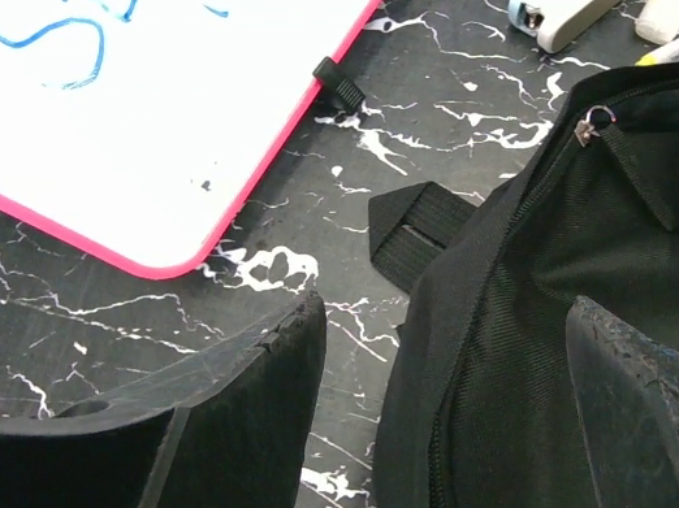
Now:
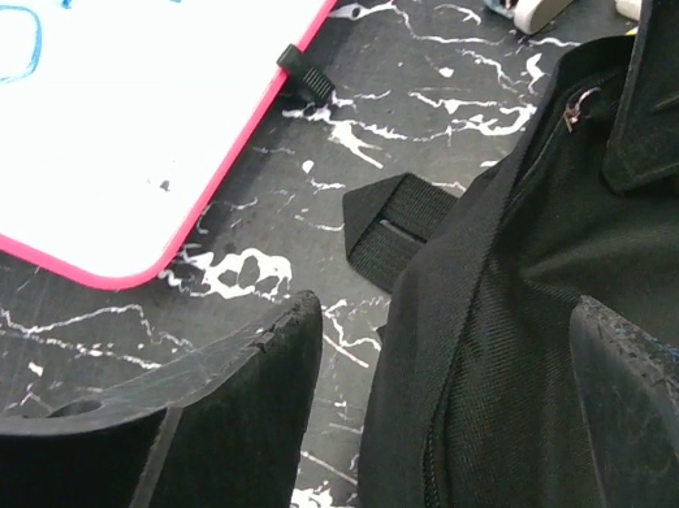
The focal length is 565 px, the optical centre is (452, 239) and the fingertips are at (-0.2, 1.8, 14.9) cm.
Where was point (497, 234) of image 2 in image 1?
[504, 245]
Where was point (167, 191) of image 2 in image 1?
[206, 191]
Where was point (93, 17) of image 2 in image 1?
[150, 30]
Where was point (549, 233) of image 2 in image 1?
[564, 242]
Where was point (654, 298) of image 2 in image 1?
[667, 307]
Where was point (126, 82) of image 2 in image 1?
[176, 89]
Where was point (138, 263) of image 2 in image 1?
[177, 254]
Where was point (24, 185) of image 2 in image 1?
[80, 180]
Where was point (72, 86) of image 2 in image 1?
[127, 92]
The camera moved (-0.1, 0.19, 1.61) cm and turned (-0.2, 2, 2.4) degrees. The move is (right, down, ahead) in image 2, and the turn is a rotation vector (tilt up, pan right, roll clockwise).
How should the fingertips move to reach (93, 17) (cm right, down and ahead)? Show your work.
In image 1: (150, 30)
Lens distortion: small
Without the rotation = (150, 30) rotated by (0.2, -2, -2.4) degrees = (115, 37)
Disparity in x = 115 − 93 = 22 px
Pixels from centre = 115 − 452 = -337 px
Depth = (focal length × move right − pixels from centre × move ahead) / disparity = (565 × (-0.1) − (-337) × 1.61) / 22 = (-56.5 − (-542.57)) / 22 = 486.07 / 22 = 22.1 cm
Right of the camera ≈ -14.3 cm
Down from the camera ≈ -8.8 cm
From the fingertips = (right, down, depth) − fingertips = (-14.3, -8.8, 22.1) − (-0.2, 1.8, 14.9) = (-14.1, -10.6, 7.2) cm
Between the fingers? no
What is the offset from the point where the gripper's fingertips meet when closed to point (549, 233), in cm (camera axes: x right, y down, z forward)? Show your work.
In image 1: (564, 242)
Lens distortion: small
Without the rotation = (564, 242) rotated by (0.2, -2, -2.4) degrees = (544, 236)
Disparity in x = 544 − 549 = -5 px, too small to triangulate
Estimated depth ≈ 20.1 cm
Right of the camera = (x − centre x) × depth / focal length = (549 − 452) × 20.1 / 565 = 3.5 cm
Down from the camera = (y − centre y) × depth / focal length = (233 − 239) × 20.1 / 565 = -0.2 cm
From the fingertips = (right, down, depth) − fingertips = (3.5, -0.2, 20.1) − (-0.2, 1.8, 14.9) = (3.7, -2.0, 5.2) cm
Between the fingers? no
